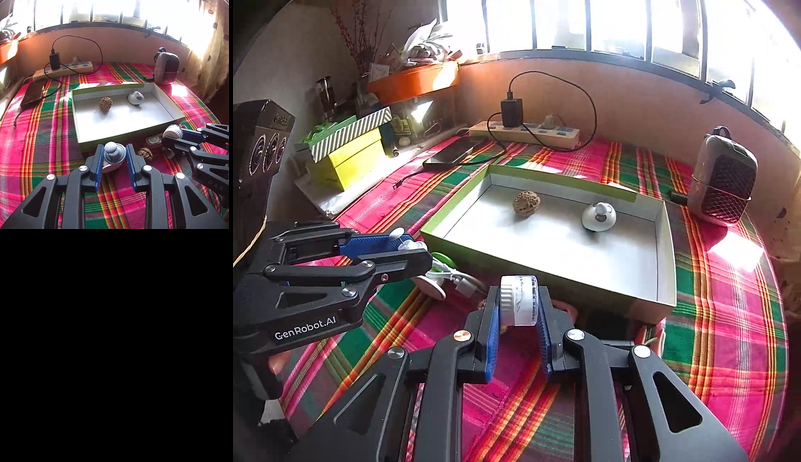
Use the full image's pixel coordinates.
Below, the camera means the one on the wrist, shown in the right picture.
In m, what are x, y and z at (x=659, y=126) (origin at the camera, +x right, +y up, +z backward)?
(0.335, 0.259, -0.375)

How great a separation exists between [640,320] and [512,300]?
132mm

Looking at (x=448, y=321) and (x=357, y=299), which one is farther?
(x=448, y=321)

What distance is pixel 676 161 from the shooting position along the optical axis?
397 millimetres

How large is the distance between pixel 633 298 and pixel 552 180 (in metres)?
0.181

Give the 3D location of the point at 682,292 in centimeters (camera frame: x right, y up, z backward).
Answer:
(17.3, -5.6, -17.3)

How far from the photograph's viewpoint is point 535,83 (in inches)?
17.89

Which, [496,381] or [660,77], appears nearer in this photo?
[496,381]

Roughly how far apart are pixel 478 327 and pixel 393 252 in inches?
2.87

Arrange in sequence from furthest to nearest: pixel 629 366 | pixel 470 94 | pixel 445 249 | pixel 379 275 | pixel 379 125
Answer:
pixel 470 94
pixel 379 125
pixel 445 249
pixel 379 275
pixel 629 366

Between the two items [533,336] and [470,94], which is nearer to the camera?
[533,336]

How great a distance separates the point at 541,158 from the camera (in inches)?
14.94

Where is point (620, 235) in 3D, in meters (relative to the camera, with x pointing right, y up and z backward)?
(0.120, 0.003, -0.231)

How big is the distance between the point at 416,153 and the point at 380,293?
411 millimetres

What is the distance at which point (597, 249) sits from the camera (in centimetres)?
22.0

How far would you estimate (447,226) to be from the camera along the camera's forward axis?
245mm

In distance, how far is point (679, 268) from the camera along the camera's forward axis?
19.3 cm

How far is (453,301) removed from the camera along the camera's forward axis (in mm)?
188

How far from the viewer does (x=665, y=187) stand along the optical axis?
312 mm

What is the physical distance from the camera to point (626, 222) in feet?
0.808

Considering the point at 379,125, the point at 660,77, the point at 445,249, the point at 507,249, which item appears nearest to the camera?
the point at 445,249

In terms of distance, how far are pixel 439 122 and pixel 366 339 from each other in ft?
1.935

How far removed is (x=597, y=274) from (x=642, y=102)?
0.434 metres
